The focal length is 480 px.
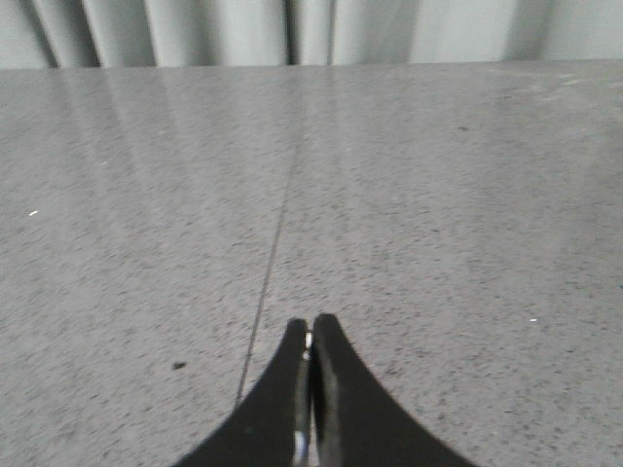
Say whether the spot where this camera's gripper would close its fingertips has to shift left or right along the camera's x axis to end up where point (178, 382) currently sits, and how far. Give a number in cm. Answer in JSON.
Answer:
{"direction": "left", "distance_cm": 7.8}

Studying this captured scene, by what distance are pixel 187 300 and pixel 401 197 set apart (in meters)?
0.20

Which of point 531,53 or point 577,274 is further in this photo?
point 531,53

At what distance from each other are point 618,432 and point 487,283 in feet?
0.37

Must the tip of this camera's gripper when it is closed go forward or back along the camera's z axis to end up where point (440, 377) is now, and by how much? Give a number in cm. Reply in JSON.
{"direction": "forward", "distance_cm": 15.4}

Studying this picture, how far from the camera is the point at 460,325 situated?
299 mm

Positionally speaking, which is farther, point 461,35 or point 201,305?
point 461,35

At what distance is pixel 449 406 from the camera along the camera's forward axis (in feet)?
0.84

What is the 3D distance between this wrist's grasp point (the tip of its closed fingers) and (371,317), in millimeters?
197

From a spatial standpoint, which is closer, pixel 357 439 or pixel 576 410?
pixel 357 439

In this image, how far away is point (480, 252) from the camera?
0.35 meters

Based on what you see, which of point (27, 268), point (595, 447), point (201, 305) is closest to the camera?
point (595, 447)

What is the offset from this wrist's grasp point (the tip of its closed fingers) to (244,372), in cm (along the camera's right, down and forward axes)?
(-4.0, 5.6, 16.4)

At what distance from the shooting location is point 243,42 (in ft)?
2.16

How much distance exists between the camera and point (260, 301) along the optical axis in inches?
12.73

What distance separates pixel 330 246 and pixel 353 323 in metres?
0.08

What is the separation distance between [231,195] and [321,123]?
0.16 meters

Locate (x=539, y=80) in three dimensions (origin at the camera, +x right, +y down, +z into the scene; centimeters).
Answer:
(28.1, -17.3, 58.8)

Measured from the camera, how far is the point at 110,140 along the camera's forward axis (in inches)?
20.46

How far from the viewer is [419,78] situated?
61.2 centimetres

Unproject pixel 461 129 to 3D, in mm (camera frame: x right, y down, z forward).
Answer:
(159, -96, 500)

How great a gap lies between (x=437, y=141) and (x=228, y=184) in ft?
0.70

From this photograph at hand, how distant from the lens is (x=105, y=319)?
0.32 meters

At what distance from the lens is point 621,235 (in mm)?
357

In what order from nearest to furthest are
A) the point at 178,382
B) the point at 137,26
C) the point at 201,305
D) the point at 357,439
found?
the point at 357,439, the point at 178,382, the point at 201,305, the point at 137,26

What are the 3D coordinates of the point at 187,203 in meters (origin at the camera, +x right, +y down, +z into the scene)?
(-0.106, -0.016, 0.419)

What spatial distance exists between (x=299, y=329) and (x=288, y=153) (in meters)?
0.39
